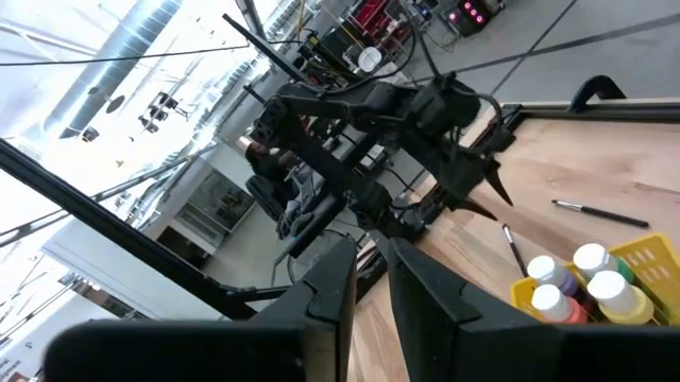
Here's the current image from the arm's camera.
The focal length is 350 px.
viewer distance to point (562, 215): 0.49 m
point (652, 37) vs point (423, 214) nearer: point (423, 214)
point (196, 97) vs point (345, 141) closest: point (345, 141)
straight-line distance point (345, 141) to point (562, 215): 0.91 m
